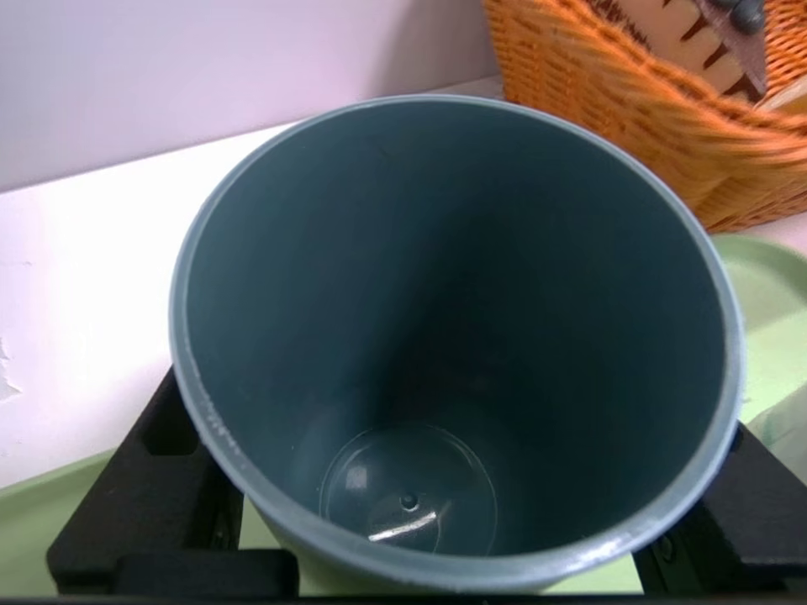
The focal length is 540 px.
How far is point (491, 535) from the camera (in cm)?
13.3
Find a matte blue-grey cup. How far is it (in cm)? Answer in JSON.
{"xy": [456, 330], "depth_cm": 12.5}
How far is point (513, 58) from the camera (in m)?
0.25
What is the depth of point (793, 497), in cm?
6.8
